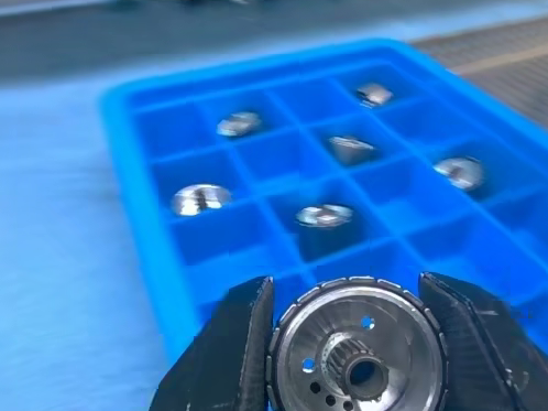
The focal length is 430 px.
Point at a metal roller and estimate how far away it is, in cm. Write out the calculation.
Location: (357, 360)
Opposite edges: (269, 367), (445, 375)
Size in pixels = sqrt((445 - 269)**2 + (375 - 367)**2) = 176 px
Actual size ~ 3.8 cm
Distance from the camera = focal length * actual size / size in pixels = 430 * 3.8 / 176 = 9.3 cm
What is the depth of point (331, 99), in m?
0.331
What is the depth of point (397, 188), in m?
0.271
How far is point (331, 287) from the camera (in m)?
0.098
